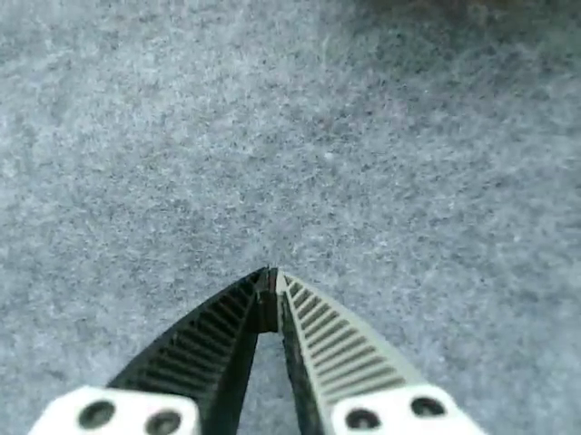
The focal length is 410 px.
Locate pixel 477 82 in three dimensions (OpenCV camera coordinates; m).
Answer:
(0.057, -0.038, 0.121)

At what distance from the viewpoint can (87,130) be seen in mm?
136

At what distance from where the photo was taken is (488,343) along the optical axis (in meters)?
0.120

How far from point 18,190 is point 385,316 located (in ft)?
0.413

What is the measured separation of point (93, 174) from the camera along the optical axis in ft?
0.443

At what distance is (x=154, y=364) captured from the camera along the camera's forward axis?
0.085 metres

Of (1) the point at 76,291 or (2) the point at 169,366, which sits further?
(1) the point at 76,291

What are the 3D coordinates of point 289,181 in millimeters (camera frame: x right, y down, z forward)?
(2, -9, 127)

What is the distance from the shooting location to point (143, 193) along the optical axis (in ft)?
0.436

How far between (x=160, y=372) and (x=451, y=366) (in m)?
0.084

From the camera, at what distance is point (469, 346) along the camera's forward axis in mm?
121

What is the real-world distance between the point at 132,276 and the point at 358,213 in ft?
0.243

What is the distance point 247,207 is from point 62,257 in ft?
0.209

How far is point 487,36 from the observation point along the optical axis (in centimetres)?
12.1

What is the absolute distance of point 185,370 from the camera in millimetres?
85

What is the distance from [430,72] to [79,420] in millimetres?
121

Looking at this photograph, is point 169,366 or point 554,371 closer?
point 169,366

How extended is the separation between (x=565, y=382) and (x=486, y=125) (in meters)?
0.078

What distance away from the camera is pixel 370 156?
0.124 meters

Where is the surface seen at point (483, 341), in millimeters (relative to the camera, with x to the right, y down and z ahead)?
(58, 38, 120)
